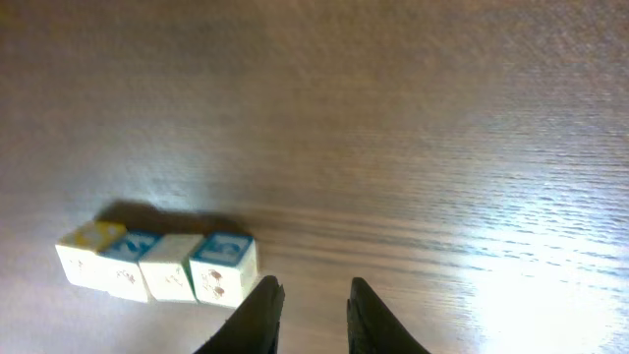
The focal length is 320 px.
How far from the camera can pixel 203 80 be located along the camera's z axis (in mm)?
168

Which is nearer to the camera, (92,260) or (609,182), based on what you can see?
(609,182)

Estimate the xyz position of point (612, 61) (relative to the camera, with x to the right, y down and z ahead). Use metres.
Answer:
(0.121, -0.046, 0.128)

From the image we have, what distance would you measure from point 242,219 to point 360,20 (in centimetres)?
13.0

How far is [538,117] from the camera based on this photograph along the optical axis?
141 mm

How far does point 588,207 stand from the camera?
15.1 cm

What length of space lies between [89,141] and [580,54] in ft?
0.860

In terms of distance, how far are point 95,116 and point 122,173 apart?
3.8 cm

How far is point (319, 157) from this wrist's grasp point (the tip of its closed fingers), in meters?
0.089

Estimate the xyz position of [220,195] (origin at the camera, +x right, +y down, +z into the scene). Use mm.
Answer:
(-56, 12, 195)

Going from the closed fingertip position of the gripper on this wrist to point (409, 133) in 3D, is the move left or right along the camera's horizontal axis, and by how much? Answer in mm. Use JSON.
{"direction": "right", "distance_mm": 48}

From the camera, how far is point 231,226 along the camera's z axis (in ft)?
0.665

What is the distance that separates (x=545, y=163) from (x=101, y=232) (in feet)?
0.868

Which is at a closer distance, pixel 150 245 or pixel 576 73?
pixel 576 73

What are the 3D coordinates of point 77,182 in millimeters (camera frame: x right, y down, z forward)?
(-161, 5, 217)

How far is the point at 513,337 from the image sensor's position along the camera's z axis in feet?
0.621

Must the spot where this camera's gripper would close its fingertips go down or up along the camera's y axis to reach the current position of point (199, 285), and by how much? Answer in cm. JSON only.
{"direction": "down", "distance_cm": 3.0}

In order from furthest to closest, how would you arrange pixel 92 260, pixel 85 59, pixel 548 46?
pixel 92 260 → pixel 85 59 → pixel 548 46

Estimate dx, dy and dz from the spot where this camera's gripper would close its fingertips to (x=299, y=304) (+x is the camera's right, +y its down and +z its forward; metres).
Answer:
(-0.008, 0.052, 0.121)

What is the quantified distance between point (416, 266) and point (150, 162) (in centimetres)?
17.2

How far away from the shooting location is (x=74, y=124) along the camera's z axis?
198 mm

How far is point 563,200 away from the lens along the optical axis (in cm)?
15.2

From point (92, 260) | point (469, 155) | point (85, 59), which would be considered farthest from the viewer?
point (92, 260)

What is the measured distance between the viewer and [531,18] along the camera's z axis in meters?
0.128

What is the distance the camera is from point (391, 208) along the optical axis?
17.3cm

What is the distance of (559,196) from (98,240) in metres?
0.266

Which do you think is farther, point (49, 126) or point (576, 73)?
point (49, 126)
